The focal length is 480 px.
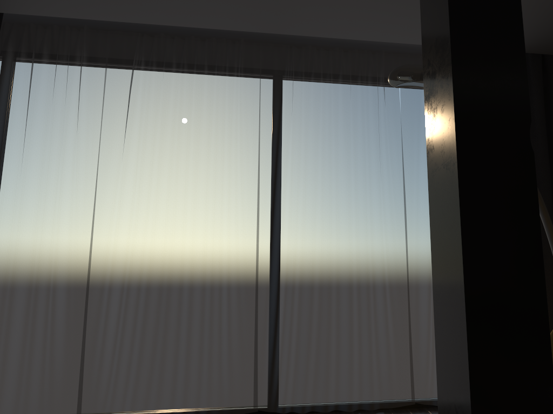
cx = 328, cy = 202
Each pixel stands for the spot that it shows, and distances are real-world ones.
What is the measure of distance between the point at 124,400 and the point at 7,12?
99.4 inches

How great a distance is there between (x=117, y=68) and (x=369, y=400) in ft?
9.65

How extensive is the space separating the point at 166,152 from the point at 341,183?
4.18ft

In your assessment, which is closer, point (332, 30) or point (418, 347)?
point (332, 30)

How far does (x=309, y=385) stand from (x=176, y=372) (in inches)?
35.0

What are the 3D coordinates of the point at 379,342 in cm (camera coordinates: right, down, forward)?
(36, 100, 339)

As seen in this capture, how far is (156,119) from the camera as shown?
3432 millimetres

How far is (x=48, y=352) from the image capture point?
300 centimetres

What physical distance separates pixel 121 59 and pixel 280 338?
2.29 metres

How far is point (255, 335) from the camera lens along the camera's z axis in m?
3.24

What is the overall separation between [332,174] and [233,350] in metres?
1.42

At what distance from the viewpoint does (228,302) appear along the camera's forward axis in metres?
3.21

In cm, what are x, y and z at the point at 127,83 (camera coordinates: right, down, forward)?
(-145, -86, 342)

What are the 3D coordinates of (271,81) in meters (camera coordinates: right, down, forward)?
(-0.43, -0.91, 3.58)

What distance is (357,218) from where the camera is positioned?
11.6 ft

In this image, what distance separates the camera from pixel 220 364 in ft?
10.5

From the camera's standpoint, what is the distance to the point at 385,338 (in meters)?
3.36

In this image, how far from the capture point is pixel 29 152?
10.4ft

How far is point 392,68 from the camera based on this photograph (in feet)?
12.4

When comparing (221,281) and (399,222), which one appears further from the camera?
(399,222)
